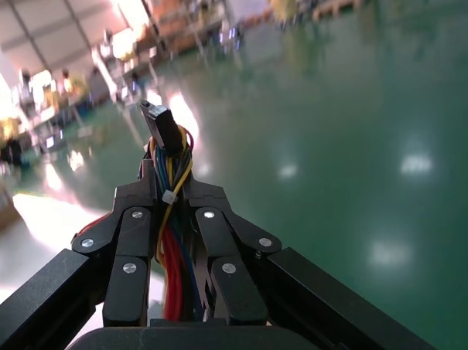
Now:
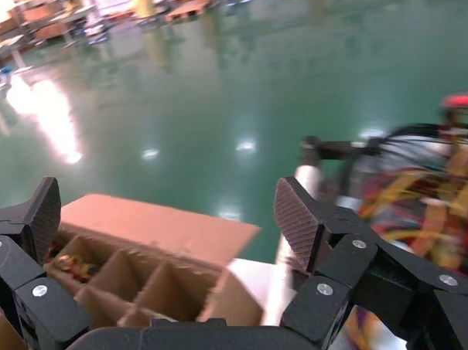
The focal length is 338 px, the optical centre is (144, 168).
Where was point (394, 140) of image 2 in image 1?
out of view
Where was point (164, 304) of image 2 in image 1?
out of view
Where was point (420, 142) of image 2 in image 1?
out of view
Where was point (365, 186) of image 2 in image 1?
out of view
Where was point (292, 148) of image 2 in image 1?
out of view
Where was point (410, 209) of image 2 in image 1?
out of view
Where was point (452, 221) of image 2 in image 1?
out of view
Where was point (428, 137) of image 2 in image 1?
out of view
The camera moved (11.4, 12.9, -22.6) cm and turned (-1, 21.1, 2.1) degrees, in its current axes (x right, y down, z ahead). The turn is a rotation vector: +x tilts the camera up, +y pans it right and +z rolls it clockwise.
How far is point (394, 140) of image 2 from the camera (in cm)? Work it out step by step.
In image 1: out of view, so can't triangulate
Estimated depth: about 37.3 cm
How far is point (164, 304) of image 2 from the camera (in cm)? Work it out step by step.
In image 1: out of view, so can't triangulate
Estimated depth: about 48.1 cm
